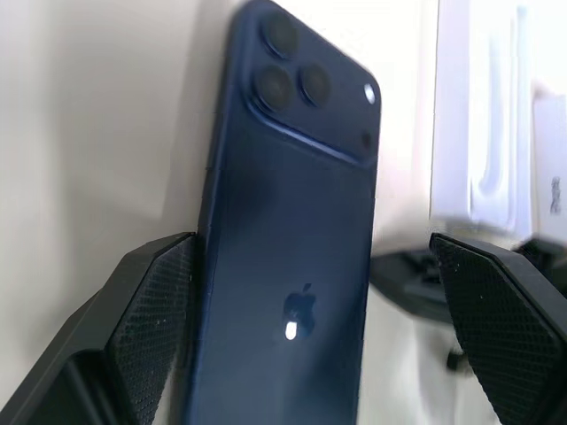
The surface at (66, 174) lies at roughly 81 millimeters from the camera.
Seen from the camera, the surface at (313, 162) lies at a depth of 116 millimeters.
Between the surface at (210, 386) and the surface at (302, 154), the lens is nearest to the surface at (210, 386).
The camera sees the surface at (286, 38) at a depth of 106 millimeters.
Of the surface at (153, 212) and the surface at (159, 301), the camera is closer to the surface at (159, 301).
